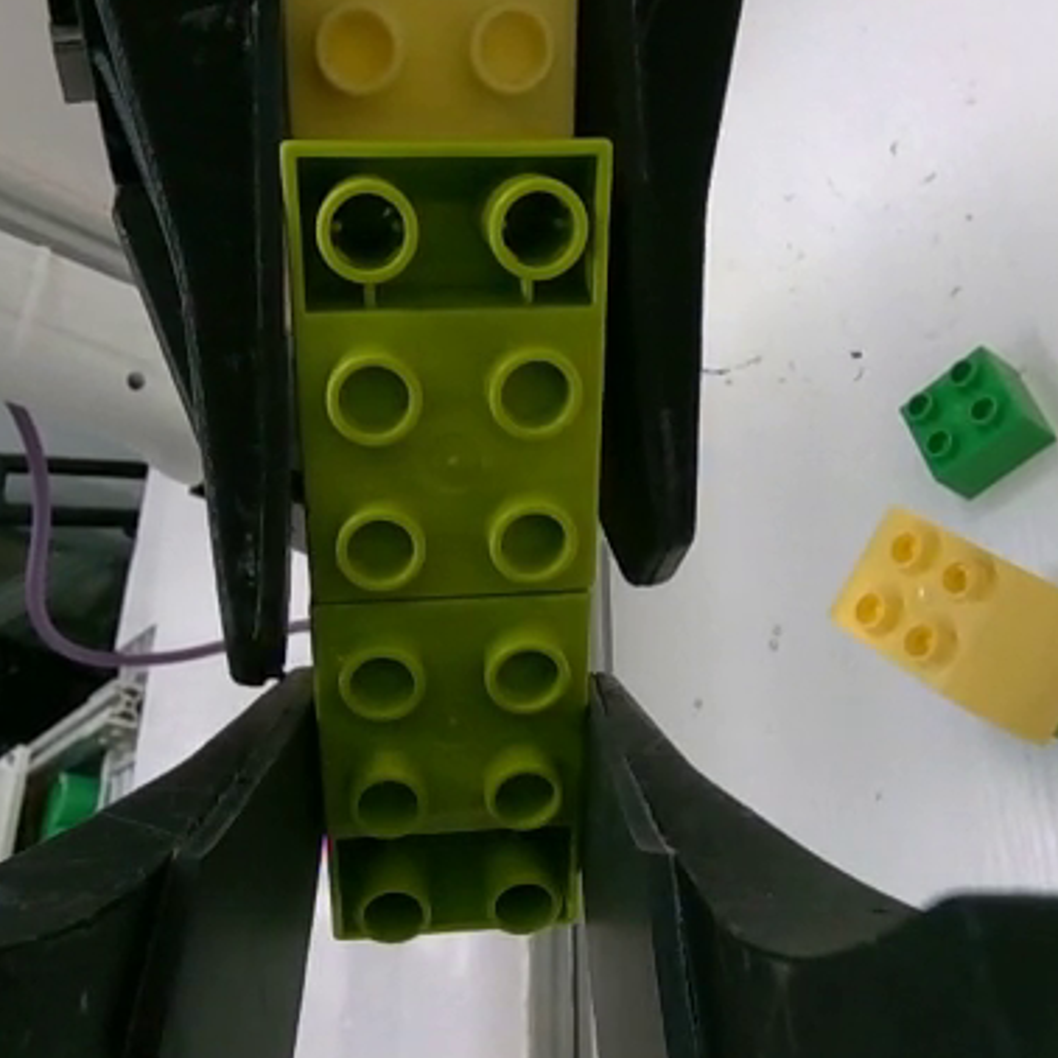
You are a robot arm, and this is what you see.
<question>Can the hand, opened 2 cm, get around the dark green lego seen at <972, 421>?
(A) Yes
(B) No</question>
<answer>(B) No</answer>
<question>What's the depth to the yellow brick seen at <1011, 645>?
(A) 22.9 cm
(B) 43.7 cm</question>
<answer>(A) 22.9 cm</answer>
